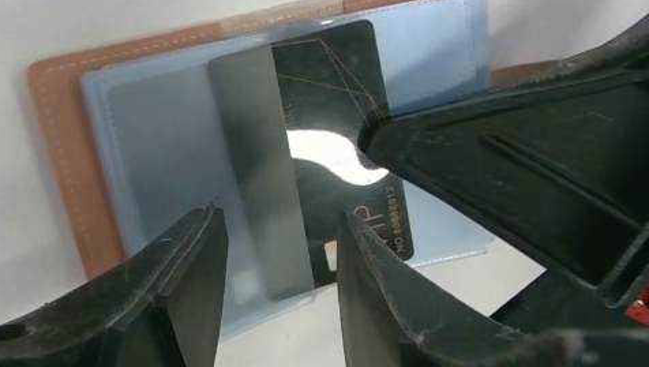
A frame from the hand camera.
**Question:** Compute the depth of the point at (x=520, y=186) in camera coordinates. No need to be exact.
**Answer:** ~0.18 meters

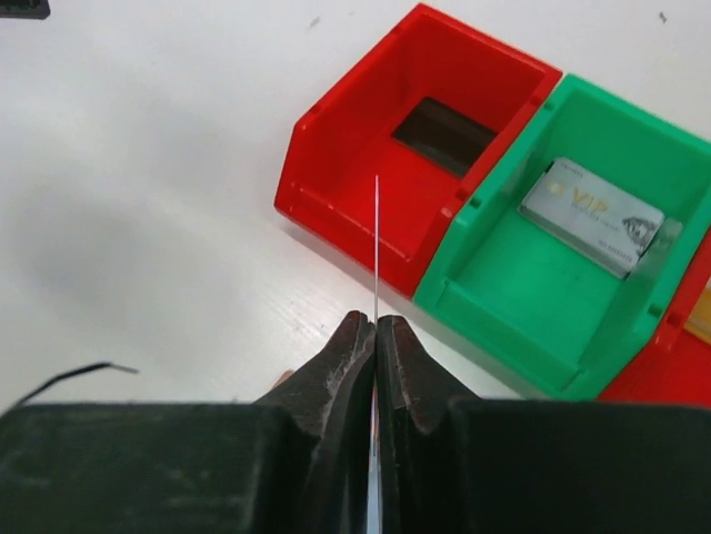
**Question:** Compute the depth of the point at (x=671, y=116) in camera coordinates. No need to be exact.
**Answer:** ~0.38 meters

